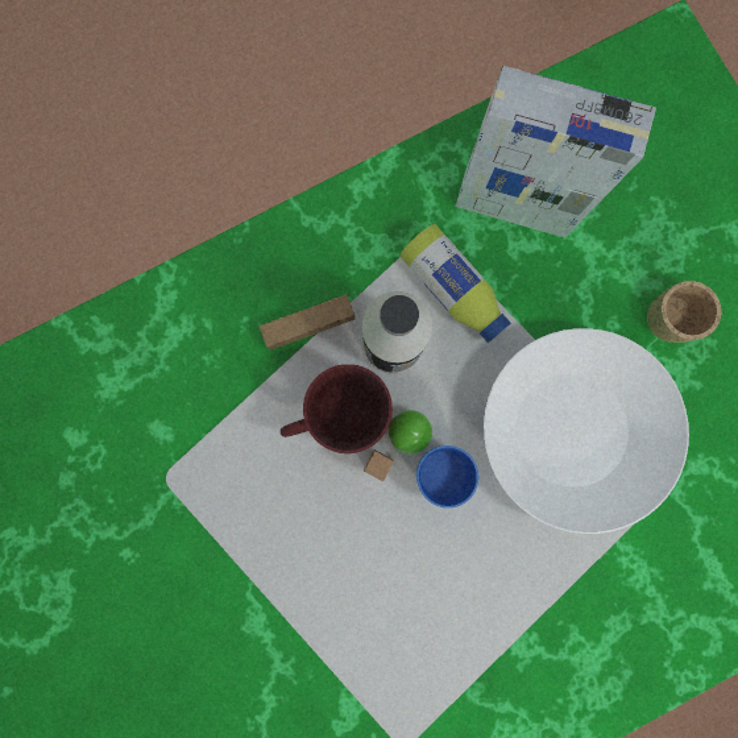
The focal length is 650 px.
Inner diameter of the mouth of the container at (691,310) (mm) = 48
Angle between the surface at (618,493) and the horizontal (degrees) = 46
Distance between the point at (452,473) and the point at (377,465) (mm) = 97
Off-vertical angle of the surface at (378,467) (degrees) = 90
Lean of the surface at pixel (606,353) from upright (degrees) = 42
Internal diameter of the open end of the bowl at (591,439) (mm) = 187
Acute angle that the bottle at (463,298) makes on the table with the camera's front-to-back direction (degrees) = 37
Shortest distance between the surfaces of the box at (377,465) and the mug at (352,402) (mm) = 5
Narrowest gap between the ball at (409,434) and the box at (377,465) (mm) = 10
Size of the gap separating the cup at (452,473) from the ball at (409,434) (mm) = 4
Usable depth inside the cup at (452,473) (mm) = 40
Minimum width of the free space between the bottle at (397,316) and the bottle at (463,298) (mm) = 31
